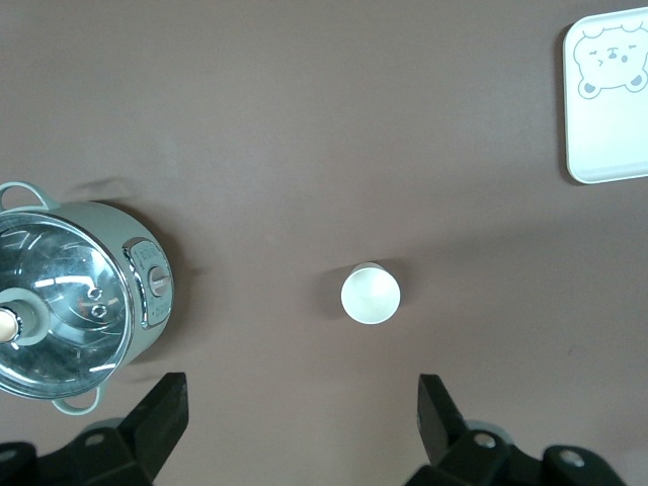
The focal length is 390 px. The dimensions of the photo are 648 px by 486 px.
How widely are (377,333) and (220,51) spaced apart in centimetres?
47.6

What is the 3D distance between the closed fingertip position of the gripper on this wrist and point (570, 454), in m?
0.099

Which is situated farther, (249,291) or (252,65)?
(249,291)

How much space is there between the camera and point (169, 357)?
0.633 meters

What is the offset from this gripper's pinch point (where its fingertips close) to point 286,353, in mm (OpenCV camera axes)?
(-55, 107, 460)

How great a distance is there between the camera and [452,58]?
542 millimetres

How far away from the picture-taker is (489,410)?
0.629 meters

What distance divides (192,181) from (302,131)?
179 millimetres

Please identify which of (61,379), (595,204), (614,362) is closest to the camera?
(61,379)

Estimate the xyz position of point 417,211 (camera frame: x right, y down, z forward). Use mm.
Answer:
(133, -54, 580)

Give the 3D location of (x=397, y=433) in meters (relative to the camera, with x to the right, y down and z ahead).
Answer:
(0.115, 0.306, 0.641)

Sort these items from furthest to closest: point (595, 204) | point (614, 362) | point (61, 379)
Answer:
1. point (614, 362)
2. point (595, 204)
3. point (61, 379)

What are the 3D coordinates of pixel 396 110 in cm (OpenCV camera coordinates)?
(9.8, -19.4, 55.7)

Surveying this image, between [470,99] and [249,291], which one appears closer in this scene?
[470,99]

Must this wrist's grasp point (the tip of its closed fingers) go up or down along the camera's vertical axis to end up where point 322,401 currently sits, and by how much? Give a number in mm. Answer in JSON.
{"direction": "down", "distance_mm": 188}

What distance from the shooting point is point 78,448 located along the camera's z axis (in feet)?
0.332

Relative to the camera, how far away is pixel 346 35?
0.542 m

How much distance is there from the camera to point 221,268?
606 mm

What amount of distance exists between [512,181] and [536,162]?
42mm

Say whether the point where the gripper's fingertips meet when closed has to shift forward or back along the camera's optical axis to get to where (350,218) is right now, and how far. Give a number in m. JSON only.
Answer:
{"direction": "forward", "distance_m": 0.421}

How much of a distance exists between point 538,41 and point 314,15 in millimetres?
310

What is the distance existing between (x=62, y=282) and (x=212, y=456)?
0.370 m

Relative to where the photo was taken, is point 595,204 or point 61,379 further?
point 595,204

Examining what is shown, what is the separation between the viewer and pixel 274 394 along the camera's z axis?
2.090 ft

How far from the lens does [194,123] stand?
56.9 centimetres

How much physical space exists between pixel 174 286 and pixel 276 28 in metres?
0.408

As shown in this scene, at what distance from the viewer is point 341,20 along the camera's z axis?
0.539 m
